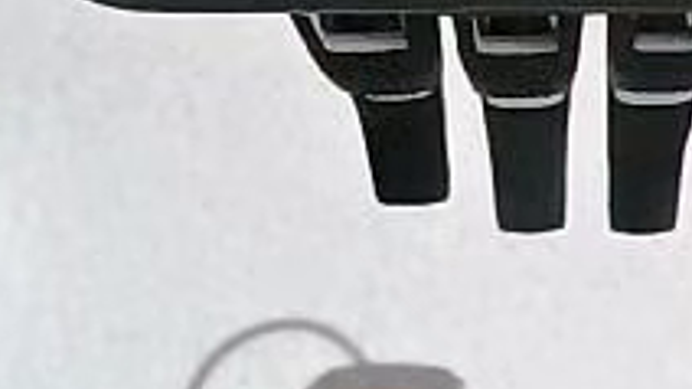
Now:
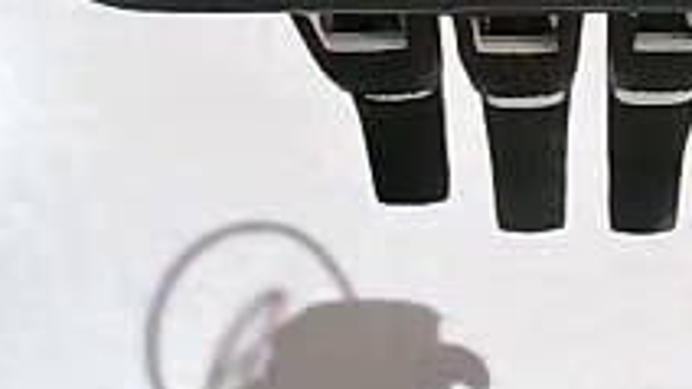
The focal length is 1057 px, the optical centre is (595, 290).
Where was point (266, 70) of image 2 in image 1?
[208, 145]
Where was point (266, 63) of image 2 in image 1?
[207, 139]
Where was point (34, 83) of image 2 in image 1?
out of view
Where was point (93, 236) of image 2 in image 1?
[57, 344]
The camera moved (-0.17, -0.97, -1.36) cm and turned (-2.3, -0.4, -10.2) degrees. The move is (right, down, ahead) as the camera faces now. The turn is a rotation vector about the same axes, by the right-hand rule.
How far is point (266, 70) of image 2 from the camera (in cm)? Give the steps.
In image 1: (208, 145)
Lens distortion: small
With the camera's turn undone = (208, 145) rotated by (2.3, 0.4, 10.2) degrees = (249, 36)
Disparity in y = 36 − 70 = -34 px
Pixels from centre = 36 − 290 = -254 px
Depth = (focal length × move down − pixels from centre × move ahead) / disparity = (1057 × (-0.97) − (-254) × (-1.36)) / (-34) = (-1025.29 − 345.44) / (-34) = -1370.73 / (-34) = 40.3 cm
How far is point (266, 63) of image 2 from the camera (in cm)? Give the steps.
In image 1: (207, 139)
Lens distortion: small
With the camera's turn undone = (207, 139) rotated by (2.3, 0.4, 10.2) degrees = (249, 30)
Disparity in y = 30 − 63 = -33 px
Pixels from centre = 30 − 290 = -260 px
Depth = (focal length × move down − pixels from centre × move ahead) / disparity = (1057 × (-0.97) − (-260) × (-1.36)) / (-33) = (-1025.29 − 353.6) / (-33) = -1378.89 / (-33) = 41.8 cm
